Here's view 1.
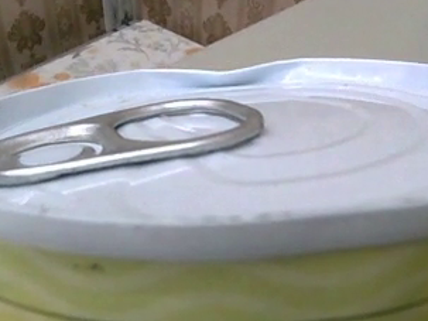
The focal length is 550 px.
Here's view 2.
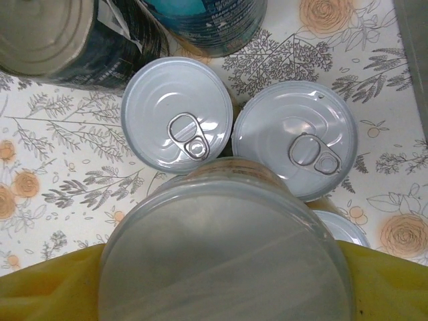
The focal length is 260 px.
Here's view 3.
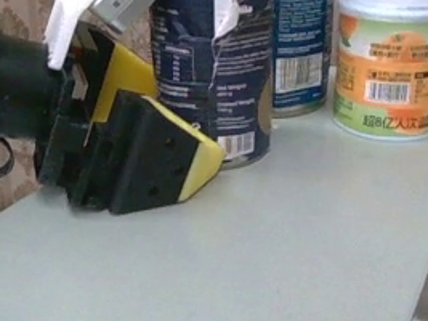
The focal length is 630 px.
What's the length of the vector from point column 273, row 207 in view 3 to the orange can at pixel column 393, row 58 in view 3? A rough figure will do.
That's roughly 127 mm.
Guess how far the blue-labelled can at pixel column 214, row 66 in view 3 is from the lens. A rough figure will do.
It's 351 mm away.
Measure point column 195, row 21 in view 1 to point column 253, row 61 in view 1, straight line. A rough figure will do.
The distance is about 736 mm.
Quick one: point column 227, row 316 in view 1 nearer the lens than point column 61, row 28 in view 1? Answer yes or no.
Yes
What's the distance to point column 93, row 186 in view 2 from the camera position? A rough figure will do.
Its depth is about 251 mm.
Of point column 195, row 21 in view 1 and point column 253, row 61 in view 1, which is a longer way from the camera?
Point column 195, row 21 in view 1 is the farther one.
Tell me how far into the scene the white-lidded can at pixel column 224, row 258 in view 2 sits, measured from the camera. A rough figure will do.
Somewhere near 75 mm.
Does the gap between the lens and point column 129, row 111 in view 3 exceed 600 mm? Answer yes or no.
No
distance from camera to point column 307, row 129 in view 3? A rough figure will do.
Close to 426 mm.
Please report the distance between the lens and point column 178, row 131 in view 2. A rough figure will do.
I'd estimate 169 mm.
